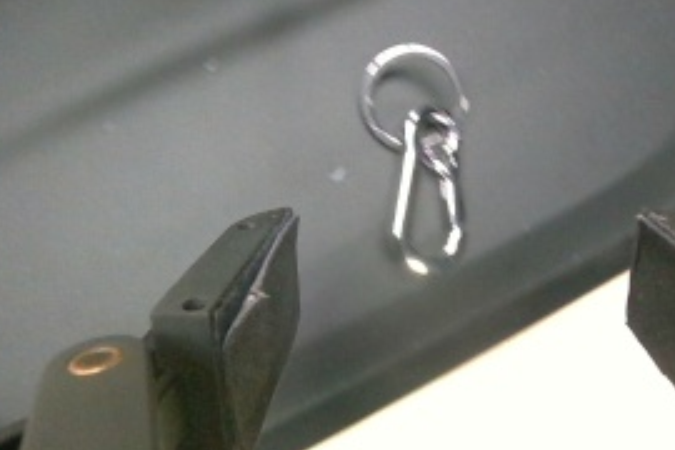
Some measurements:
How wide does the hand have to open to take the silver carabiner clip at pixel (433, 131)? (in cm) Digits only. 1.8
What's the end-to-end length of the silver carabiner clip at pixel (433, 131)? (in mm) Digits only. 50
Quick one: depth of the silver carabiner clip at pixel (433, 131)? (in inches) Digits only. 6.6
